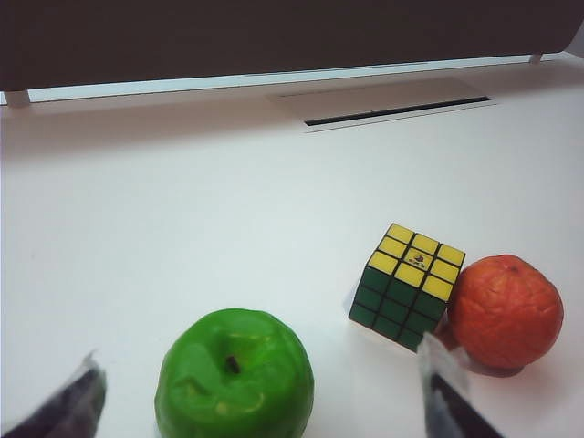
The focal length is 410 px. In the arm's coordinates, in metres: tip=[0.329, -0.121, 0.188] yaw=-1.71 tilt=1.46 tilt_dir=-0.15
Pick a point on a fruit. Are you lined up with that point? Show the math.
Fruit: at (505, 310)
Going straight down, the gripper lands: below the picture
Gap right in the picture: about 0.144 m
Gap up in the picture: about 0.123 m
Picture right, in the arm's axes = (cos(yaw), sin(yaw)) = (cos(-1.71), sin(-1.71)) = (-0.139, -0.990)
Picture up, in the arm's axes = (-sin(yaw), cos(yaw)) = (0.990, -0.139)
Move = gap right * picture right + gap up * picture up = 0.144 * (-0.139, -0.990) + 0.123 * (0.990, -0.139) = (0.102, -0.160) m
Goal = tip + move = (0.329, -0.121) + (0.102, -0.160) = (0.431, -0.281) m
Length of the move = sqrt(0.102^2 + (-0.160)^2) = 0.190 m
Lined up (within 0.02 m)? 0.190 >= 0.02, so no
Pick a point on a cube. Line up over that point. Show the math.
Cube: at (411, 274)
Going straight down, the gripper lands: below the picture
Gap right in the picture: about 0.090 m
Gap up in the picture: about 0.148 m
Picture right, in the arm's axes = (cos(yaw), sin(yaw)) = (cos(-1.71), sin(-1.71)) = (-0.139, -0.990)
Picture up, in the arm's axes = (-sin(yaw), cos(yaw)) = (0.990, -0.139)
Move = gap right * picture right + gap up * picture up = 0.090 * (-0.139, -0.990) + 0.148 * (0.990, -0.139) = (0.134, -0.110) m
Goal = tip + move = (0.329, -0.121) + (0.134, -0.110) = (0.463, -0.231) m
Length of the move = sqrt(0.134^2 + (-0.110)^2) = 0.173 m
Already lined up (within 0.02 m)? 0.173 >= 0.02, so no
